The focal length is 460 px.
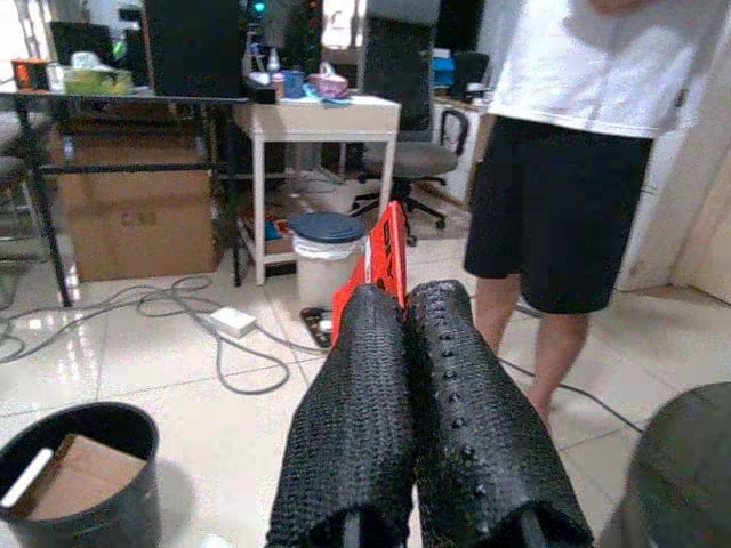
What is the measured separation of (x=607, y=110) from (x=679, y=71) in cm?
13.0

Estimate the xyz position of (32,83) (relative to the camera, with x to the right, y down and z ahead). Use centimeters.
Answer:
(-92.8, -51.7, 129.0)

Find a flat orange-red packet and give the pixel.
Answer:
[387,266]

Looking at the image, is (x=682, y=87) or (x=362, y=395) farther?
(x=682, y=87)

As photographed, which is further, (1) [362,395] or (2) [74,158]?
(2) [74,158]

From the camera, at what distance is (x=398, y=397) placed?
0.062 m

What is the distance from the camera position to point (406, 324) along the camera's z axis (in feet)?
0.269

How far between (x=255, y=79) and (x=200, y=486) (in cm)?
129.1

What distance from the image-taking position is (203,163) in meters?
1.585

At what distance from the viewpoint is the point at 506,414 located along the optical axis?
0.060 m

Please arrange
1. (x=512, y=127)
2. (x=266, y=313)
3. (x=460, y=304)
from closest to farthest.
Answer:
(x=460, y=304)
(x=512, y=127)
(x=266, y=313)

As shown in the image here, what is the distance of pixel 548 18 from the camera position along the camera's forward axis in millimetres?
889

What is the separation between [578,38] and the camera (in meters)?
0.864

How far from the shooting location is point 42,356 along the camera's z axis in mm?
1355

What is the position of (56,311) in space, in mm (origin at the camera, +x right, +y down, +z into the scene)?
(-1039, 141, 1553)

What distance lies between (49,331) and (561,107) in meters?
1.577

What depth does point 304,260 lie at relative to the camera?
5.275ft

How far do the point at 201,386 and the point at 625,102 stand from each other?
4.022ft
